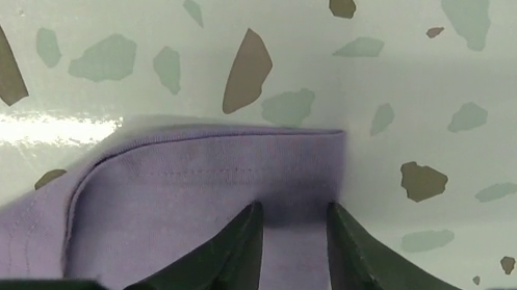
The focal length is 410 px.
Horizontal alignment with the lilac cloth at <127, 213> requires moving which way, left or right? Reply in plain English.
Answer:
Hmm, left.
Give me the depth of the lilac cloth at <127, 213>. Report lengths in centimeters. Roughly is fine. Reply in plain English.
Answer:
Close to 15 cm.
